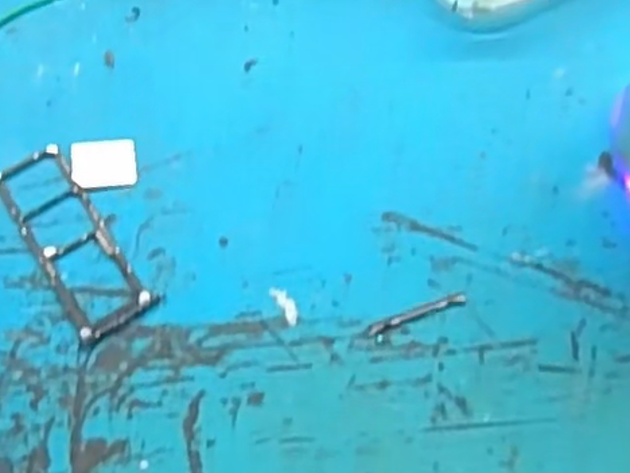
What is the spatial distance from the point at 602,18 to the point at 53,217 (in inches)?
4.90

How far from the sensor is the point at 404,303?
0.168 m

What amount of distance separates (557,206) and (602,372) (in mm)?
33

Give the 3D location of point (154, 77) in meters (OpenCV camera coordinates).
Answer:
(-0.033, -0.033, 0.170)

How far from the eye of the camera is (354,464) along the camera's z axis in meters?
0.160

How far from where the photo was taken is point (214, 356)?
0.160m

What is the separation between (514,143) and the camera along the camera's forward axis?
0.180 metres

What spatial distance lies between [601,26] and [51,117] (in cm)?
11.9

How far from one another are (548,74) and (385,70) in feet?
0.113

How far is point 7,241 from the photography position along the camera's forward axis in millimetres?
158

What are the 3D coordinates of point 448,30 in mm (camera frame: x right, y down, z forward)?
(29, -45, 182)

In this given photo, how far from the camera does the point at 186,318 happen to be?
161mm

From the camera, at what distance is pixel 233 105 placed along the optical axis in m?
0.172

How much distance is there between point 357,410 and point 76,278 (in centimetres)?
5.8

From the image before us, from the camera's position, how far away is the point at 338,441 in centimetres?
16.0

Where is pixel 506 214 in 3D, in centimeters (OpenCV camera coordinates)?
(3.8, -0.5, 17.5)

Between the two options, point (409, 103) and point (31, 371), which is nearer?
point (31, 371)

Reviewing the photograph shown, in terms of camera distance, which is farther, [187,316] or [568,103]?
[568,103]

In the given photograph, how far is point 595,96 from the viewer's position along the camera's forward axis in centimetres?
18.4

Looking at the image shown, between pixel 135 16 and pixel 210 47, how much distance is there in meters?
0.018

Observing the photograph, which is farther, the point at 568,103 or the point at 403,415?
the point at 568,103
